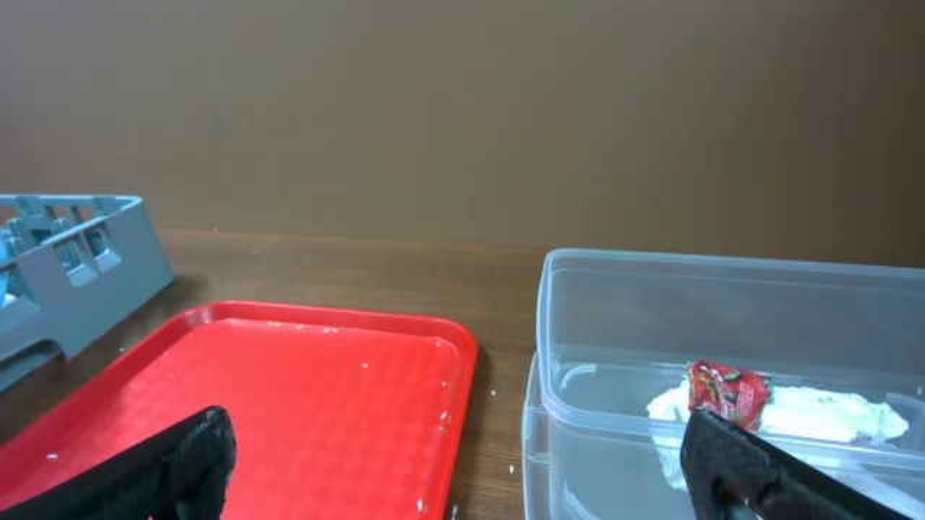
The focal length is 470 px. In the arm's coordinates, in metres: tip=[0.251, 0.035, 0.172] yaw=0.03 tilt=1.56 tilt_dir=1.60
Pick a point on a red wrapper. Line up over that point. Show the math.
Red wrapper: at (730, 390)
Going straight down, the gripper lands: below the picture
Error right in the picture: about 0.192 m
Error up in the picture: about 0.188 m
Picture right, in the arm's axes = (cos(yaw), sin(yaw)) = (cos(0.03), sin(0.03)) = (1.000, 0.030)
Picture up, in the arm's axes = (-sin(yaw), cos(yaw)) = (-0.030, 1.000)
Move = error right * picture right + error up * picture up = 0.192 * (1.000, 0.030) + 0.188 * (-0.030, 1.000) = (0.186, 0.194) m
Goal = tip + move = (0.251, 0.035) + (0.186, 0.194) = (0.437, 0.229) m
Length of the move = sqrt(0.186^2 + 0.194^2) = 0.269 m
Already lined up (within 0.02 m)? 0.269 >= 0.02, so no
